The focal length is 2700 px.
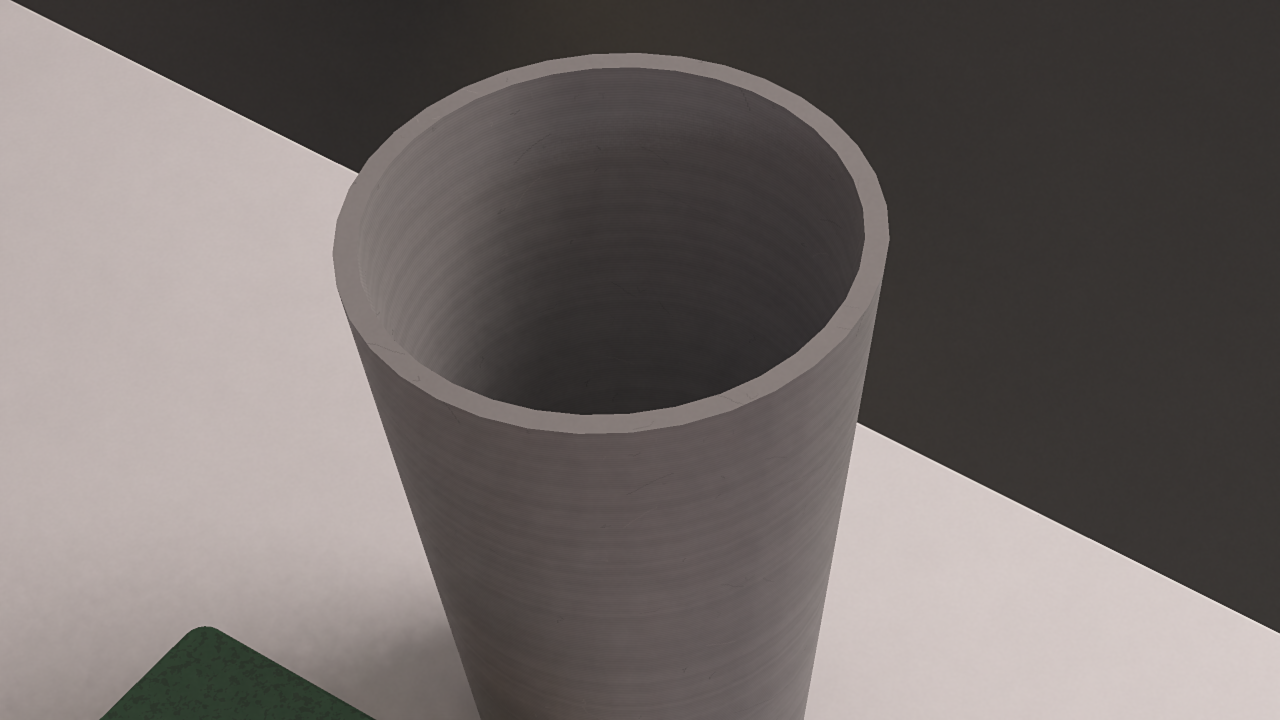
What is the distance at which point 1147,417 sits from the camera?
1.268 meters

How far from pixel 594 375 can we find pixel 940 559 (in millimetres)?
68

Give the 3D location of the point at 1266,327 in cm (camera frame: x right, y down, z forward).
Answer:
(30.3, -1.6, 130.6)

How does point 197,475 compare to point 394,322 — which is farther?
point 197,475

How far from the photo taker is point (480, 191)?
36.4 cm

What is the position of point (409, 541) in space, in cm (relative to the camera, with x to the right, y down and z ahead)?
(-3.7, 2.9, 42.9)

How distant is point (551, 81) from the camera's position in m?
0.359

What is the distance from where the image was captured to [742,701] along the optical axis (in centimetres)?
36.8

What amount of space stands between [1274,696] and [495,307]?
130 millimetres

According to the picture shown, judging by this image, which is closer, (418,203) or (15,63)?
(418,203)

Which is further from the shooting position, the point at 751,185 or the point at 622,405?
the point at 622,405

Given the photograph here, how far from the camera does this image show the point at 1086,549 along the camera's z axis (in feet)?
1.382

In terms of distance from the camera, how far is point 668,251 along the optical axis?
37.7 centimetres

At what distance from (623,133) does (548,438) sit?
0.214 feet

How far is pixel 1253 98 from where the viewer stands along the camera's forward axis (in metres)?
1.424

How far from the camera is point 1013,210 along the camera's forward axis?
1.372 m

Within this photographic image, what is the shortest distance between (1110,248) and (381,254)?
103.8 centimetres
